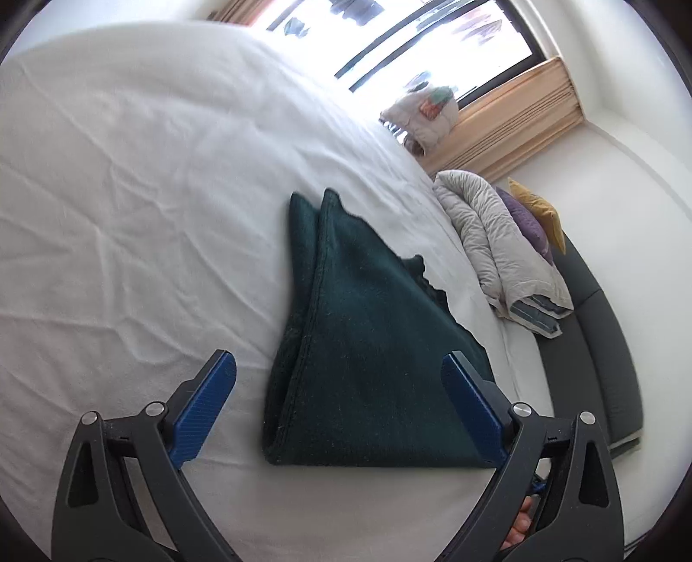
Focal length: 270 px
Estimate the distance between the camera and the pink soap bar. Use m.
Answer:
There isn't a pink soap bar in this view.
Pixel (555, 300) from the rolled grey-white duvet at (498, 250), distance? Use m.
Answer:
0.65 meters
